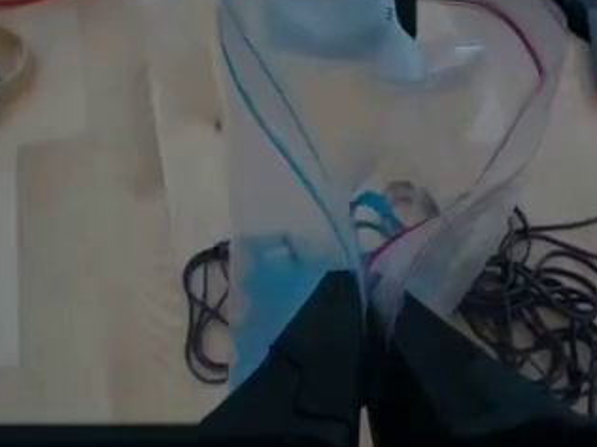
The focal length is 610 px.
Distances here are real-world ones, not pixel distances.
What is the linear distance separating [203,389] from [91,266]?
0.092m

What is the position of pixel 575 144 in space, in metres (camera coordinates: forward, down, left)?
(0.378, -0.049, -0.171)

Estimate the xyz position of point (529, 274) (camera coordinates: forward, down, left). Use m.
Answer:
(0.330, 0.027, -0.123)

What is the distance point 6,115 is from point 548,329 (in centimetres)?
34.0

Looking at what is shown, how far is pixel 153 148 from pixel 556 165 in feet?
0.800

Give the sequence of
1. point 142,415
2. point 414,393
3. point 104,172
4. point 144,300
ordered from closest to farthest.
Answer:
point 414,393
point 142,415
point 144,300
point 104,172

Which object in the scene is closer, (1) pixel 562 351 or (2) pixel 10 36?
(1) pixel 562 351

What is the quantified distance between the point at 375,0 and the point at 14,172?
0.936 feet

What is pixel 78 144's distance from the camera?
37.2 centimetres

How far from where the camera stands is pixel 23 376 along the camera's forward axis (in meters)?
0.306

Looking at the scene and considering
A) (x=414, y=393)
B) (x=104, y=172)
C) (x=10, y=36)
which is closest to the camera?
(x=414, y=393)

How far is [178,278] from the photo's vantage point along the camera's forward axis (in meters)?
0.332

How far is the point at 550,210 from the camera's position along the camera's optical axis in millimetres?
355

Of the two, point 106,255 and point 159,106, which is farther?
point 159,106

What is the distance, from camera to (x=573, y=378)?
1.005ft

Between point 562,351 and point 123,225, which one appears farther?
point 123,225

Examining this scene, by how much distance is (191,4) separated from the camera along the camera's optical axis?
43.1cm

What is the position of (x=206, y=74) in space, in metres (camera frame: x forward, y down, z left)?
(0.400, -0.098, 0.060)

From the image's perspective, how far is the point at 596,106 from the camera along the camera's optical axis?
0.393 m

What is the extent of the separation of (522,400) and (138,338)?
27.7 cm

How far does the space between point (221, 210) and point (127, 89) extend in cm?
11.1

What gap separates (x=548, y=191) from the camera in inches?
14.25

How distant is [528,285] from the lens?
1.073ft
